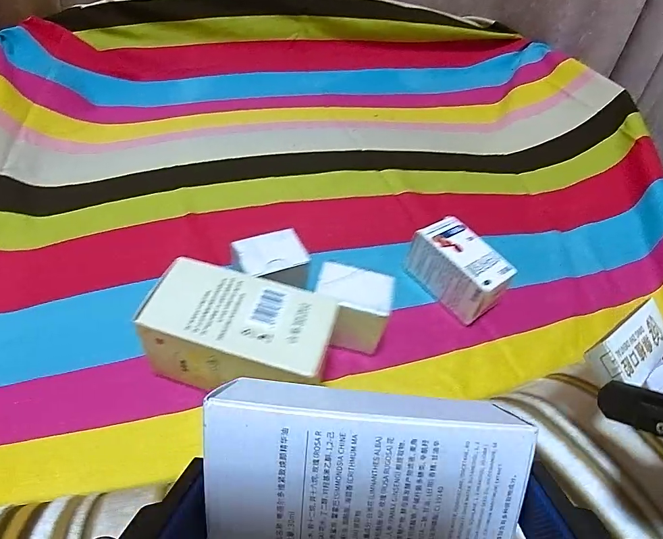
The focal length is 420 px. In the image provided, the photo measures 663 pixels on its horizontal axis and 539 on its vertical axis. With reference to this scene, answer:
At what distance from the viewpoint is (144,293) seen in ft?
0.885

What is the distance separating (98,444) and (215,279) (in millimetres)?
114

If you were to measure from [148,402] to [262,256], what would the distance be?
0.108m

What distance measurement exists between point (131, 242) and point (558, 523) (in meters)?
0.323

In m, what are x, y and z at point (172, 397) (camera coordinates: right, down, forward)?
(-0.092, 0.069, 0.218)

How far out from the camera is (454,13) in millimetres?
640

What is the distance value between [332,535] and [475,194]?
400 millimetres

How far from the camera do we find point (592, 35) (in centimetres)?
53.6

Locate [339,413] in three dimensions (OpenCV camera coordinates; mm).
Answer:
(2, 32, 88)

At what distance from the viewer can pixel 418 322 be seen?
283 mm

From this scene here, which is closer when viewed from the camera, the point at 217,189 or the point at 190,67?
the point at 217,189

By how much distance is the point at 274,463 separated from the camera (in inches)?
3.38

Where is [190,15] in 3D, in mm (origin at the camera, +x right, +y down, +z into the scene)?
(-212, -387, 512)

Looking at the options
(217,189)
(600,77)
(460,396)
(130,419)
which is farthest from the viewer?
(600,77)

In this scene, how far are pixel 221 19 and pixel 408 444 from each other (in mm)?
639

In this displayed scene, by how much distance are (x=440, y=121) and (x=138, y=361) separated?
49.4cm

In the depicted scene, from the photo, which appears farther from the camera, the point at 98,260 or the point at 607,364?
the point at 98,260

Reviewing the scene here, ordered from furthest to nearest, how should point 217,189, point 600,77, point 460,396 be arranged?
point 600,77, point 217,189, point 460,396

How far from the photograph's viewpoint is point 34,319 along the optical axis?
241 mm

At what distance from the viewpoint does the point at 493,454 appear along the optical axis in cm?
8.5

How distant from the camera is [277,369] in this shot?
7.31 inches

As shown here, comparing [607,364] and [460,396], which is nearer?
[607,364]

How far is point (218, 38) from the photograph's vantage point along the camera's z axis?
54.7 cm
